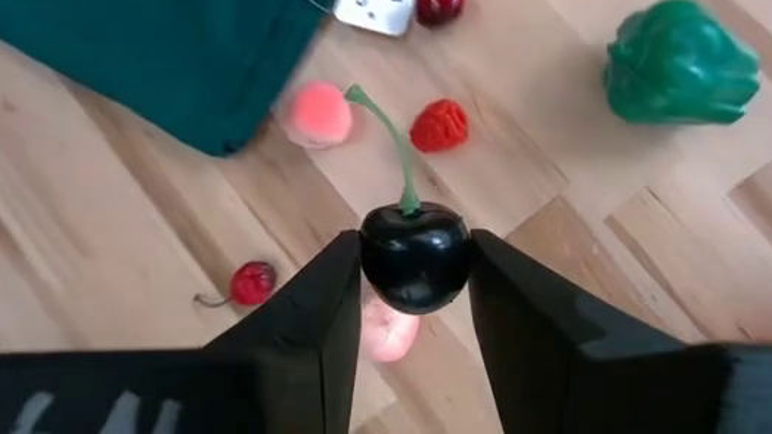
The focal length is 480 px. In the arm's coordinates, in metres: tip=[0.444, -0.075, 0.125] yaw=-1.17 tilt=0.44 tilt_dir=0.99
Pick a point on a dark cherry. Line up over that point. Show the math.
Dark cherry: pixel (416, 244)
Where the gripper would land: (421, 250)
Gap right in the picture ≈ 0.002 m
Gap up in the picture ≈ 0.004 m
Picture right, in the arm's axes = (cos(yaw), sin(yaw)) = (cos(-1.17), sin(-1.17)) = (0.390, -0.921)
Picture up, in the arm's axes = (-sin(yaw), cos(yaw)) = (0.921, 0.390)
Move = gap right × picture right + gap up × picture up = 0.002 × (0.390, -0.921) + 0.004 × (0.921, 0.390) = (0.004, 0.000) m
New position = tip + move = (0.444, -0.075) + (0.004, 0.000) = (0.448, -0.075) m
Distance to move = √(0.004² + 0.000²) = 0.004 m
Lined up before the move (within 0.02 m)? 0.004 < 0.02, so yes
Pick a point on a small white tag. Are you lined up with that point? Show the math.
Small white tag: pixel (374, 8)
Where the gripper would land: (421, 250)
Gap right in the picture ≈ -0.041 m
Gap up in the picture ≈ 0.097 m
Picture right, in the arm's axes = (cos(yaw), sin(yaw)) = (cos(-1.17), sin(-1.17)) = (0.390, -0.921)
Picture up, in the arm's axes = (-sin(yaw), cos(yaw)) = (0.921, 0.390)
Move = gap right × picture right + gap up × picture up = -0.041 × (0.390, -0.921) + 0.097 × (0.921, 0.390) = (0.073, 0.076) m
New position = tip + move = (0.444, -0.075) + (0.073, 0.076) = (0.517, 0.001) m
Distance to move = √(0.073² + 0.076²) = 0.105 m
Lined up (within 0.02 m)? 0.105 ≥ 0.02, so no
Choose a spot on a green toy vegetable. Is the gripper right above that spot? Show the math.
Green toy vegetable: pixel (682, 71)
Where the gripper would land: (421, 250)
Gap right in the picture ≈ 0.080 m
Gap up in the picture ≈ 0.054 m
Picture right, in the arm's axes = (cos(yaw), sin(yaw)) = (cos(-1.17), sin(-1.17)) = (0.390, -0.921)
Picture up, in the arm's axes = (-sin(yaw), cos(yaw)) = (0.921, 0.390)
Move = gap right × picture right + gap up × picture up = 0.080 × (0.390, -0.921) + 0.054 × (0.921, 0.390) = (0.081, -0.053) m
New position = tip + move = (0.444, -0.075) + (0.081, -0.053) = (0.525, -0.128) m
Distance to move = √(0.081² + (-0.053)²) = 0.097 m
Lined up (within 0.02 m)? 0.097 ≥ 0.02, so no
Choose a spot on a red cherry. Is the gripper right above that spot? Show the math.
Red cherry: pixel (440, 3)
Where the gripper would land: (421, 250)
Gap right in the picture ≈ -0.009 m, ignoring height (the point only appears right of the landing spot because of the viewpoint)
Gap up in the picture ≈ 0.093 m
Picture right, in the arm's axes = (cos(yaw), sin(yaw)) = (cos(-1.17), sin(-1.17)) = (0.390, -0.921)
Picture up, in the arm's axes = (-sin(yaw), cos(yaw)) = (0.921, 0.390)
Move = gap right × picture right + gap up × picture up = -0.009 × (0.390, -0.921) + 0.093 × (0.921, 0.390) = (0.082, 0.045) m
New position = tip + move = (0.444, -0.075) + (0.082, 0.045) = (0.526, -0.030) m
Distance to move = √(0.082² + 0.045²) = 0.094 m
Lined up (within 0.02 m)? 0.094 ≥ 0.02, so no
